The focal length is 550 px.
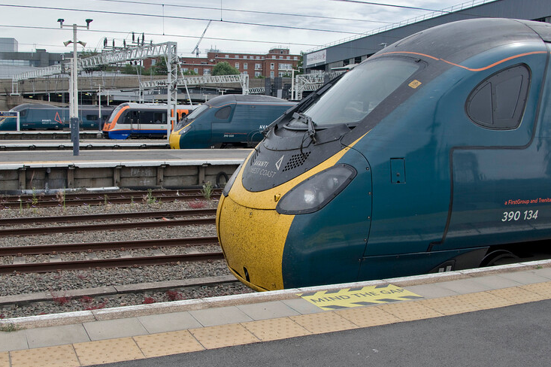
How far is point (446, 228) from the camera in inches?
214

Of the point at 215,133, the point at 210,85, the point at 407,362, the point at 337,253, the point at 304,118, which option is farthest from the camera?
the point at 210,85

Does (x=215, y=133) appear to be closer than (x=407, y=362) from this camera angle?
No

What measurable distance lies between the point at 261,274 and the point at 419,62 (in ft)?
8.95

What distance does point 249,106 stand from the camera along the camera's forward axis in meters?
25.0

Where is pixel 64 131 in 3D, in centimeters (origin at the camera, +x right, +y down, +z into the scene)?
(-1844, -456, 4735)

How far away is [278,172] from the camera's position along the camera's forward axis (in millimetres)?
5458

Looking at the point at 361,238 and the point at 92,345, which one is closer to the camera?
the point at 92,345

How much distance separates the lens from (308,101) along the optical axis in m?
6.72

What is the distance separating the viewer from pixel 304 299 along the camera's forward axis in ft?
15.5

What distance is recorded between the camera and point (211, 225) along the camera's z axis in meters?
11.8

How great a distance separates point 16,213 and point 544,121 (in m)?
11.0

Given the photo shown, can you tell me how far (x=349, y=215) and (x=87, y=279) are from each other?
456cm

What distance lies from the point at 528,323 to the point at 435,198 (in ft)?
4.68

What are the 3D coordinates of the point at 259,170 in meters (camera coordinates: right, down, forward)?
(-0.17, -0.14, 5.77)

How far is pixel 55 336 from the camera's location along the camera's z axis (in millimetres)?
3837

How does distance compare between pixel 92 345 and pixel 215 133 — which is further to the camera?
pixel 215 133

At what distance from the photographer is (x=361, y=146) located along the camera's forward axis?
203 inches

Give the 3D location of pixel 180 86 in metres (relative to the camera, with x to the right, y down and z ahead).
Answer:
(-13.19, -13.45, 75.71)

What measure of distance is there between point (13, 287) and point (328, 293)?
4.79 meters

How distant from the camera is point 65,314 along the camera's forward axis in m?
4.22

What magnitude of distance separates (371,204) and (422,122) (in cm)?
97

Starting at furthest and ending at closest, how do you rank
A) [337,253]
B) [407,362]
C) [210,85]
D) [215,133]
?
[210,85]
[215,133]
[337,253]
[407,362]
